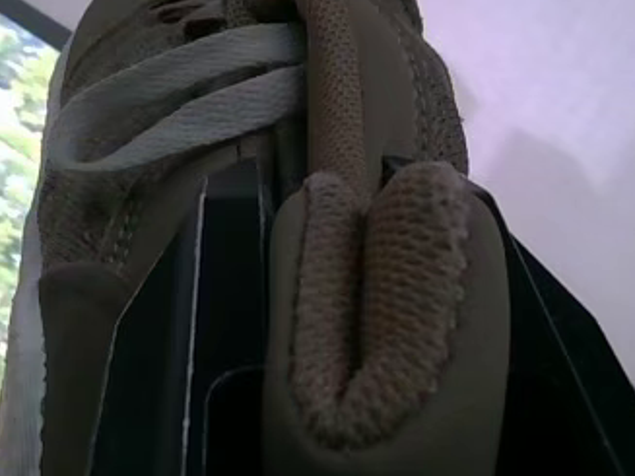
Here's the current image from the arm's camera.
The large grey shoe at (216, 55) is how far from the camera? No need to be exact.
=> 4 in.
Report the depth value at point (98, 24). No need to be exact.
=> 6 in.
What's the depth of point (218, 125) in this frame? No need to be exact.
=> 4 in.
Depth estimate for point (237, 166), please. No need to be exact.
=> 3 in.
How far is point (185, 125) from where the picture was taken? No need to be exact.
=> 4 in.
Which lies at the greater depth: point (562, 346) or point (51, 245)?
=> Point (51, 245).
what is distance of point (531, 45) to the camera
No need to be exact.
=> 35 in.
